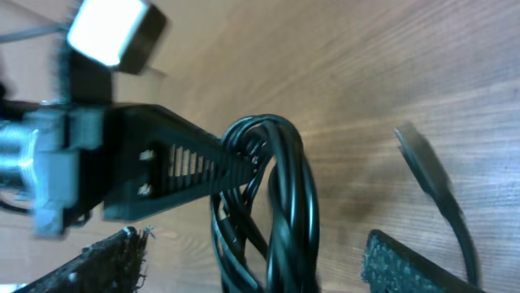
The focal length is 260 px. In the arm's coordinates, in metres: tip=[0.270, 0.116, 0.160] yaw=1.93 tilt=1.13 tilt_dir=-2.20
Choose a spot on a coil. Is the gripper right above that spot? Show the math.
Coil: pixel (286, 195)
Where the gripper would land: (268, 243)
Offset right in the picture ≈ 0.008 m
Offset up in the picture ≈ 0.017 m
Picture right, in the arm's axes = (cos(yaw), sin(yaw)) = (cos(1.93), sin(1.93)) = (-0.352, 0.936)
Picture up, in the arm's axes = (-sin(yaw), cos(yaw)) = (-0.936, -0.352)
Move = offset right * picture right + offset up * picture up = 0.008 * (-0.352, 0.936) + 0.017 * (-0.936, -0.352) = (-0.019, 0.002) m
Goal = tip + move = (0.270, 0.116) + (-0.019, 0.002) = (0.251, 0.118) m
Distance to move = sqrt((-0.019)^2 + 0.002^2) = 0.019 m
Lined up (within 0.02 m)? 0.019 < 0.02, so yes
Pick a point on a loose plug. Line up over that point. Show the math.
Loose plug: pixel (418, 150)
Where the gripper would land: (268, 243)
Offset right in the picture ≈ 0.009 m
Offset up in the picture ≈ 0.082 m
Picture right, in the arm's axes = (cos(yaw), sin(yaw)) = (cos(1.93), sin(1.93)) = (-0.352, 0.936)
Picture up, in the arm's axes = (-sin(yaw), cos(yaw)) = (-0.936, -0.352)
Move = offset right * picture right + offset up * picture up = 0.009 * (-0.352, 0.936) + 0.082 * (-0.936, -0.352) = (-0.080, -0.020) m
Goal = tip + move = (0.270, 0.116) + (-0.080, -0.020) = (0.190, 0.096) m
Distance to move = sqrt((-0.080)^2 + (-0.020)^2) = 0.082 m
Lined up before moving (within 0.02 m)? 0.082 >= 0.02, so no
